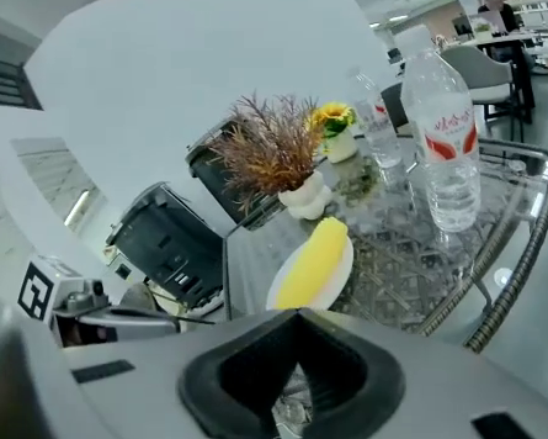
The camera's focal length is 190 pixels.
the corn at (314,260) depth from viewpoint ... 25 centimetres.
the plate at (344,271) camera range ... 24 centimetres.
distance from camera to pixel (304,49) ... 146 centimetres.
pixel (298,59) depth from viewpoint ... 149 centimetres.
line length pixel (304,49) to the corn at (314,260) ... 213 centimetres.
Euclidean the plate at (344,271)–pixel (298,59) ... 207 centimetres.
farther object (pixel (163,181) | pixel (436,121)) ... Pixel (163,181).
